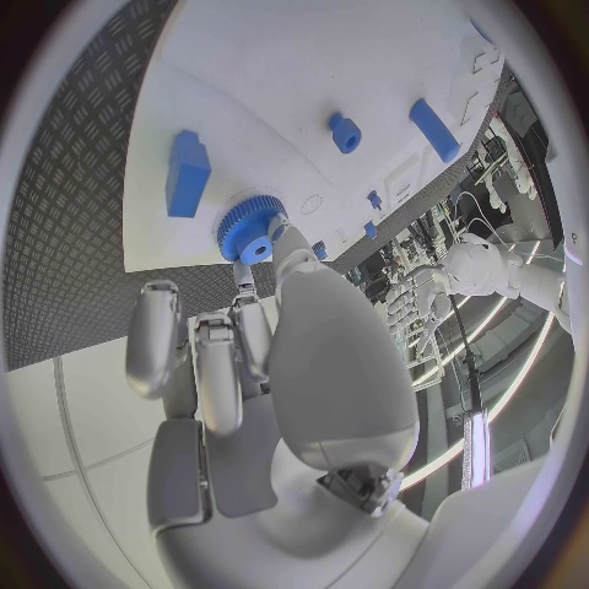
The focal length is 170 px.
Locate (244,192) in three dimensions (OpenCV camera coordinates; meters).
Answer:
(-0.029, -0.055, 0.102)

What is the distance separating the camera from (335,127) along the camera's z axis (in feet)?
0.215

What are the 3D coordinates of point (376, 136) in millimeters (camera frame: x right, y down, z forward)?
(64, -92, 89)

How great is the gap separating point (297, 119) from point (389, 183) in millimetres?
172

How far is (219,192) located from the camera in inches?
3.53

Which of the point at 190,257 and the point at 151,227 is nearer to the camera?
the point at 151,227

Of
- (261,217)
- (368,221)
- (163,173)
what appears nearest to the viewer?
(163,173)

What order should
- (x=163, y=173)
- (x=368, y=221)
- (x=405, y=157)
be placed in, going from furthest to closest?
(x=368, y=221), (x=405, y=157), (x=163, y=173)

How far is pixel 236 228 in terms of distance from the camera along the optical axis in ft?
0.366

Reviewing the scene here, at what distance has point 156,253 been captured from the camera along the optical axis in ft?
0.326

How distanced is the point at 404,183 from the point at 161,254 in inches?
11.66

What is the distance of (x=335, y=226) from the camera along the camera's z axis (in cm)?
23.2

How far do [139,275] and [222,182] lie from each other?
96 mm

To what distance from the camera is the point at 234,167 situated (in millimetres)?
81

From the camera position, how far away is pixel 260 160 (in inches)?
3.37

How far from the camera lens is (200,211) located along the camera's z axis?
0.094 metres

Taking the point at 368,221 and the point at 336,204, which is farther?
the point at 368,221

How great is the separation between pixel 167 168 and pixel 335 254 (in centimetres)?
36.6

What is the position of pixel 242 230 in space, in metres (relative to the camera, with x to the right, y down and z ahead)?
(-0.034, -0.038, 0.115)

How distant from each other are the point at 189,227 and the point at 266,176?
61mm

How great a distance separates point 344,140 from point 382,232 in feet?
1.495

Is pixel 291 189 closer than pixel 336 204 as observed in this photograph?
Yes

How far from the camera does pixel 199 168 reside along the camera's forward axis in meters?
0.047
